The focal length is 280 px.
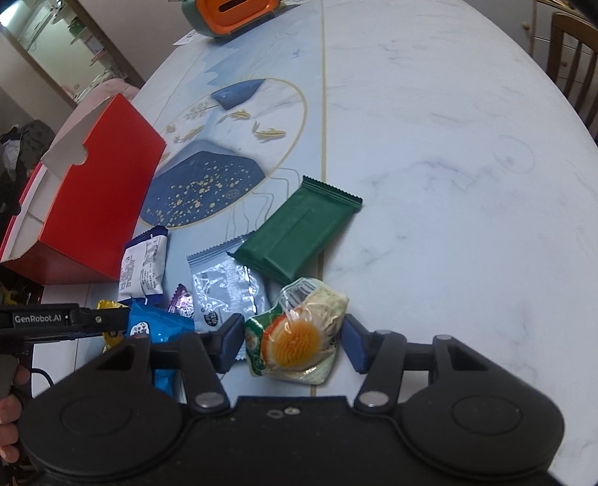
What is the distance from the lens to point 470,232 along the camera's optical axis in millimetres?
159

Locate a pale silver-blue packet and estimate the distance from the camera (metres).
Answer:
(224, 288), 0.183 metres

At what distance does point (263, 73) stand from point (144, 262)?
0.975 ft

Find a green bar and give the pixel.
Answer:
(299,233)

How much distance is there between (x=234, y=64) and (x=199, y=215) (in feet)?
1.02

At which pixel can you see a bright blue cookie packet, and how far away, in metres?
(155, 325), 0.181 metres

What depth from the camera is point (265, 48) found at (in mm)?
378

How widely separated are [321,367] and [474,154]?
196 millimetres

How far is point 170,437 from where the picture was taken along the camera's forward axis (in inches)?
1.63

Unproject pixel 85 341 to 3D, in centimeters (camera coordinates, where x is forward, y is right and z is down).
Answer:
(24.3, -23.9, 10.0)

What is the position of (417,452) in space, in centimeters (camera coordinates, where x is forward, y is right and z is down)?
(3.9, 2.3, 3.8)

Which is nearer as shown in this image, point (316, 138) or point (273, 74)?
point (316, 138)

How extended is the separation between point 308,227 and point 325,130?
0.374 feet

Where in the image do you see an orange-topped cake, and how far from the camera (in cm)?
(296, 334), 12.3 cm

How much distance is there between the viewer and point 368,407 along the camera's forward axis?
0.05 m

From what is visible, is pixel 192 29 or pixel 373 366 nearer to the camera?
pixel 373 366

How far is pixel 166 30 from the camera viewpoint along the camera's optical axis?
78.4 cm

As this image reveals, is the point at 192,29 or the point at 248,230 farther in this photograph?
the point at 192,29

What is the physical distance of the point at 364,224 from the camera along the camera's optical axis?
18.9 centimetres

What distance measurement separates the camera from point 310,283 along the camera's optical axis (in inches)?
5.44

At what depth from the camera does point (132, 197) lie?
0.28 metres
